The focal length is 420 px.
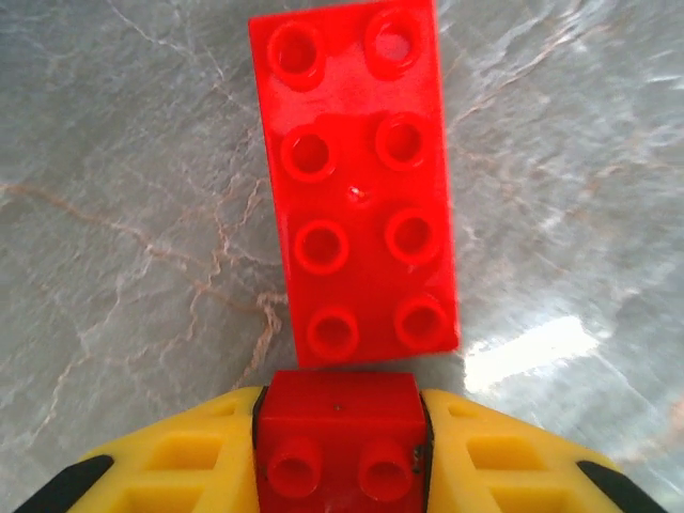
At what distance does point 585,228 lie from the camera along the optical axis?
9.4 centimetres

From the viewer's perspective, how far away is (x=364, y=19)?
68mm

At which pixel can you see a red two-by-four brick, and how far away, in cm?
(358,181), 7.3 cm

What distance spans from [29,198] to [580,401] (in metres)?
0.14

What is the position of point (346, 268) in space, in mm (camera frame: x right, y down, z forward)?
(2, 2, 76)

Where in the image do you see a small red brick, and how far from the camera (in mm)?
(340, 449), 75 mm

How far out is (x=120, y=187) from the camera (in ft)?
0.31

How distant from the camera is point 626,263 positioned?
0.10 metres

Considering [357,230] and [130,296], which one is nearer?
[357,230]

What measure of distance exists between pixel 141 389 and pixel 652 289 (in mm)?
124

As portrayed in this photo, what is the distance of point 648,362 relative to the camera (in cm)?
10.0

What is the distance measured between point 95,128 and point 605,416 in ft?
0.45

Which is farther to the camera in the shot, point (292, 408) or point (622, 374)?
point (622, 374)

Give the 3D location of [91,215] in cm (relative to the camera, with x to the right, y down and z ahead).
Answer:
(-5.6, -1.0, 9.5)

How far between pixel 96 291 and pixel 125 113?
41mm

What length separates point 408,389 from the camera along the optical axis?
0.274ft

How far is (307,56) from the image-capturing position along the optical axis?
6.9 cm

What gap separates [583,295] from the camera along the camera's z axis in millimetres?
97
